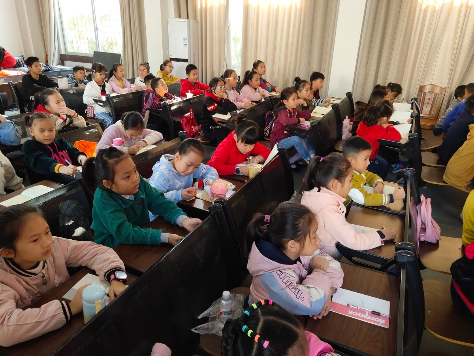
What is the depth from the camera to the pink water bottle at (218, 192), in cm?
224.8
